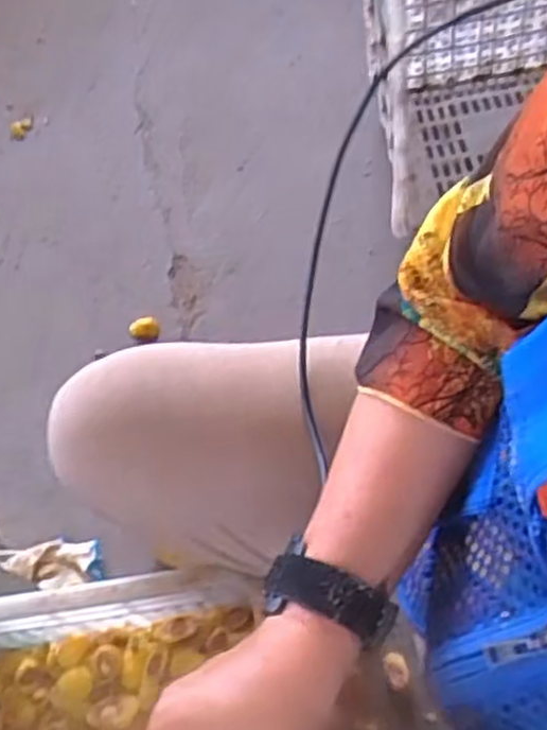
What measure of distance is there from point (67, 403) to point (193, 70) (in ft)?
3.17

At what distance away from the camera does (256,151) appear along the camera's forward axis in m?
1.22

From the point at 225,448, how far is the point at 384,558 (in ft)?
0.62

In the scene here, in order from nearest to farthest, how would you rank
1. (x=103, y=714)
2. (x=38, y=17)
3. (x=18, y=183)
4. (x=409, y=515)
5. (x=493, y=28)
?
(x=409, y=515)
(x=103, y=714)
(x=493, y=28)
(x=18, y=183)
(x=38, y=17)

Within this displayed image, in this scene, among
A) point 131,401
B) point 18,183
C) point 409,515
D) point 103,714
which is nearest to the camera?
point 409,515

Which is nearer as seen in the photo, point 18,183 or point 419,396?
point 419,396

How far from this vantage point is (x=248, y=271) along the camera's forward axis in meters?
1.13

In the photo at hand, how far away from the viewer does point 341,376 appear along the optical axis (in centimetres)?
54.4

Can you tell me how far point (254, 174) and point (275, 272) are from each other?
182 mm

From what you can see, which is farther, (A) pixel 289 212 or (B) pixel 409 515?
(A) pixel 289 212

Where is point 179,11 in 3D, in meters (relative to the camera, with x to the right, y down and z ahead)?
(-0.172, -0.650, 1.409)

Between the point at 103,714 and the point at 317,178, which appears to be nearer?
the point at 103,714

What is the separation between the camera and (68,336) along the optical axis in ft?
3.69

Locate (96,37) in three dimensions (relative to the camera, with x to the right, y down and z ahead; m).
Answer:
(-0.318, -0.591, 1.393)

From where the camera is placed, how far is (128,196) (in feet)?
3.93

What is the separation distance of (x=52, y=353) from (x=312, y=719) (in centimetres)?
85.8

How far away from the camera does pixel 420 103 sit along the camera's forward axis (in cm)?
117.4

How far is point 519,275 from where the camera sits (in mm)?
338

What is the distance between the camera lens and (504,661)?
1.082ft

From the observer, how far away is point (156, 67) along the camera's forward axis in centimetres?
134.9

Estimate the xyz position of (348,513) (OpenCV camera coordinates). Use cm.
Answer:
(3.6, 6.9, 38.2)

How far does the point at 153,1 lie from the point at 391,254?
2.350 feet
